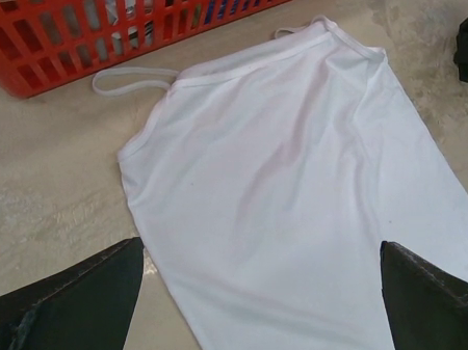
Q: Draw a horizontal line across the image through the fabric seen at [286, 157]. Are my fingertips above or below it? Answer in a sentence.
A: In the image, the fingertips are below the fabric seen at [286, 157].
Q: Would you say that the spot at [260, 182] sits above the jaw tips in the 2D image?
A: Yep.
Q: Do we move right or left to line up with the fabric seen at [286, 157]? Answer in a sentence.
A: The fabric lies to the gripper's right.
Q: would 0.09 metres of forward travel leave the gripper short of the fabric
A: Yep.
